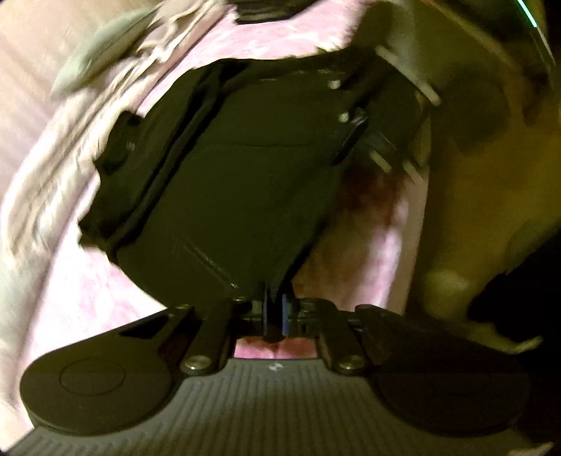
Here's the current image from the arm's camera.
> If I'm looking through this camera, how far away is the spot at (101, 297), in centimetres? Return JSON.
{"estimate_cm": 37.8}
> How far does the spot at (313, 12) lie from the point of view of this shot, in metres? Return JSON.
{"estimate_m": 0.516}
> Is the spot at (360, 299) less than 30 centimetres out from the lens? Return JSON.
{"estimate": true}
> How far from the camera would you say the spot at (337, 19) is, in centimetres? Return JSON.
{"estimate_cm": 45.5}
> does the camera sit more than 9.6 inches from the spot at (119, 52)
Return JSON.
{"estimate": true}
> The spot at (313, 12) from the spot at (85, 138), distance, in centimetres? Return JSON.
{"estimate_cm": 73.8}
